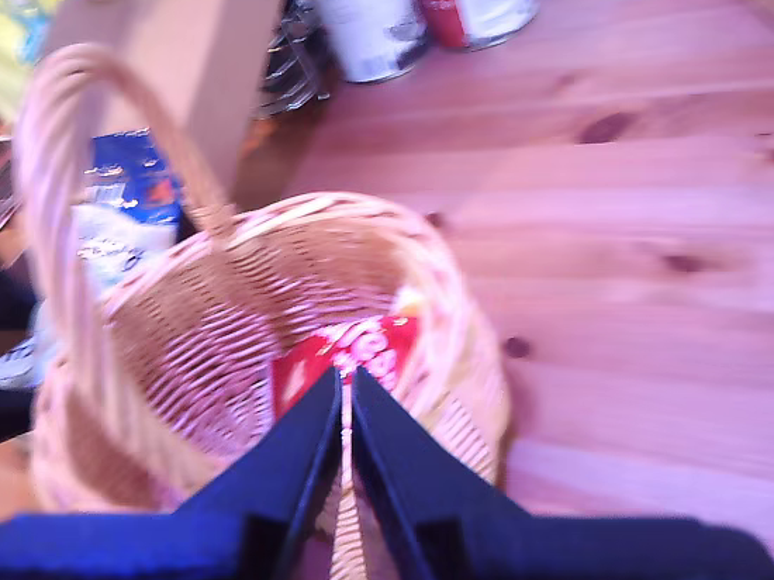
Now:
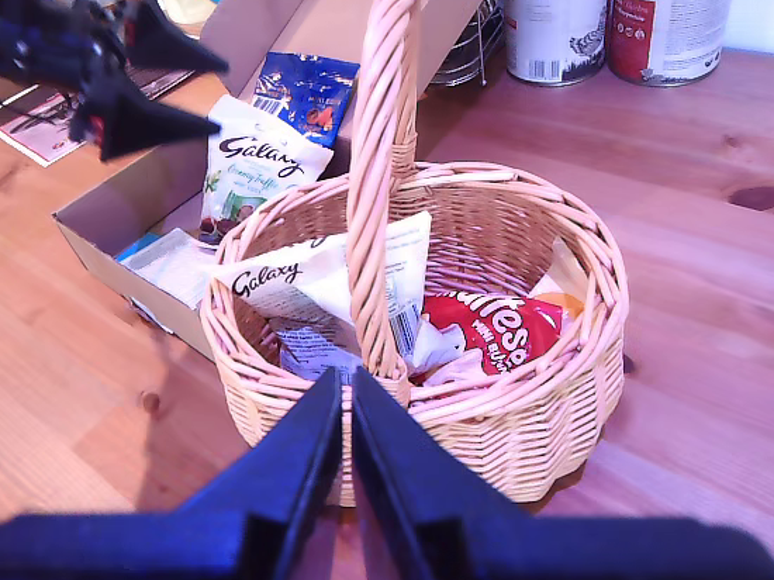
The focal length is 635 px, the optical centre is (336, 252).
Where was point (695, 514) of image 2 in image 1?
[628, 492]
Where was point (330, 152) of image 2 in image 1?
[172, 227]
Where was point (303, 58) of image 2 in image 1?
[123, 135]
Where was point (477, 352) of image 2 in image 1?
hidden
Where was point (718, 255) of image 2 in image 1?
[581, 201]
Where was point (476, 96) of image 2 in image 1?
[322, 112]
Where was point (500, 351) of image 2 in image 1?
hidden
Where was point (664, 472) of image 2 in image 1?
[586, 454]
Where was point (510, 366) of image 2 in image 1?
hidden
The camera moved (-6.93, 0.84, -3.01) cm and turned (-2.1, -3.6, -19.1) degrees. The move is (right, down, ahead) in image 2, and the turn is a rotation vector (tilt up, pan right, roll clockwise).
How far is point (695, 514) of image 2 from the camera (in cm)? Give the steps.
In image 1: (628, 492)
Lens distortion: small
Without the rotation = (628, 492) rotated by (2.1, 3.6, 19.1) degrees = (579, 561)
Parallax in x = 579 - 695 = -116 px
Pixels from centre = 579 - 336 = 243 px
Depth = (focal length * move right - pixels from centre * move ahead) / parallax = (635 * (-6.93) - 243 * (-3.01)) / (-116) = (-4400.55 - (-731.43)) / (-116) = -3669.12 / (-116) = 31.6 cm
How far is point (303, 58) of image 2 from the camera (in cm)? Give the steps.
In image 1: (123, 135)
Lens distortion: small
Without the rotation = (123, 135) rotated by (2.1, 3.6, 19.1) degrees = (217, 57)
Parallax in x = 217 - 303 = -86 px
Pixels from centre = 217 - 336 = -119 px
Depth = (focal length * move right - pixels from centre * move ahead) / parallax = (635 * (-6.93) - (-119) * (-3.01)) / (-86) = (-4400.55 - 358.19) / (-86) = -4758.74 / (-86) = 55.3 cm
